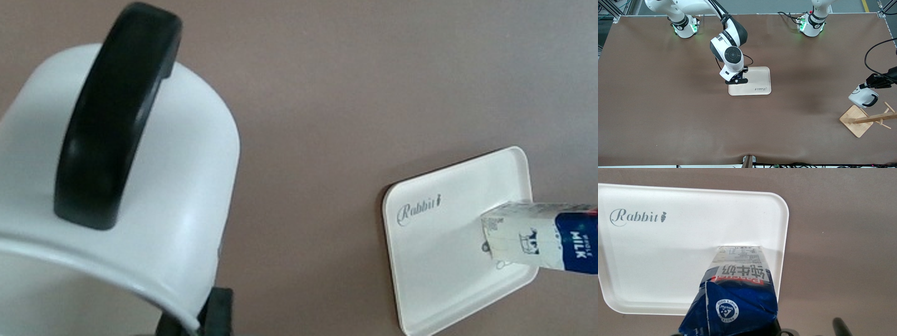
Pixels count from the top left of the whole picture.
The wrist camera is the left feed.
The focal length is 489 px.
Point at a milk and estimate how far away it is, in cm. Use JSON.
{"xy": [565, 243], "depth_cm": 62.5}
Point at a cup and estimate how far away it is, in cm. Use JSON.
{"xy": [93, 207], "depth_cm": 11.6}
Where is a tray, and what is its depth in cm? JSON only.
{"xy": [441, 257], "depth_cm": 69.3}
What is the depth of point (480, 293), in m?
0.731
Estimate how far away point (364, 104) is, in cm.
63.5
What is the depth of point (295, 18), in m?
0.589
